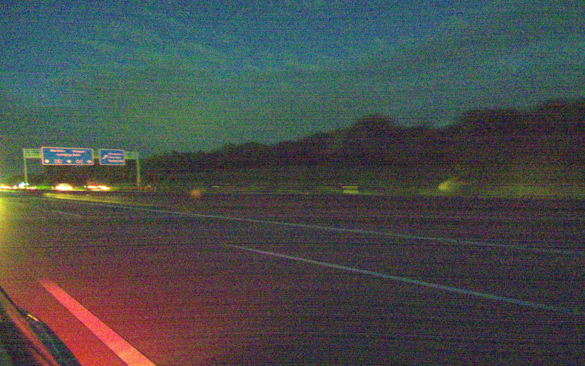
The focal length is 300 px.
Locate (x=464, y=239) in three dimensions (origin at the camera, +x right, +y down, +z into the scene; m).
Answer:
(4.21, 1.34, 7.52)

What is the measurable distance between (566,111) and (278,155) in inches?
1619

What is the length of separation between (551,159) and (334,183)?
66.4 feet

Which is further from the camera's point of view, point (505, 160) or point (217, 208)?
point (505, 160)

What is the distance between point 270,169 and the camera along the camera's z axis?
5085 cm

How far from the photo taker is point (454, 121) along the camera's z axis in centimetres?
3490

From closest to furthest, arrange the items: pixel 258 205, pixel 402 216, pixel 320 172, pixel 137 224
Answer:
pixel 402 216
pixel 137 224
pixel 258 205
pixel 320 172

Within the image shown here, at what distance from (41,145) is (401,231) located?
76.0 m

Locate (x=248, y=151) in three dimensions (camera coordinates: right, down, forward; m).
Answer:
(-9.00, -6.25, 61.88)

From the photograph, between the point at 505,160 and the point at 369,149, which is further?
the point at 369,149

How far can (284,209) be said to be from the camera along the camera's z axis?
13217mm

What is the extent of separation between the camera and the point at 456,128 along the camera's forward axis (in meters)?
34.2

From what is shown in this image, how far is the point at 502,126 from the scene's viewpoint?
32.3m

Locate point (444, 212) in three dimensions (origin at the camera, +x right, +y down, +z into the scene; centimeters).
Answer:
(450, 83, 909)

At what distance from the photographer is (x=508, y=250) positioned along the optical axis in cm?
630

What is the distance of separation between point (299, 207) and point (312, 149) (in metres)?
36.5

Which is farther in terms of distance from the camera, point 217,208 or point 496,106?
point 496,106

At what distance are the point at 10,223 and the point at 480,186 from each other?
31.5 meters

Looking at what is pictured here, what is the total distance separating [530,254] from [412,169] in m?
28.8

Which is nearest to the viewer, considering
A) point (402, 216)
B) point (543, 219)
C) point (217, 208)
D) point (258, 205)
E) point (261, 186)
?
point (543, 219)

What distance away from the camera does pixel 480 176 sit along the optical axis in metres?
27.8

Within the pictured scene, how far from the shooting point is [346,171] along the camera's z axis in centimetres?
3842

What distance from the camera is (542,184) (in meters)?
24.2
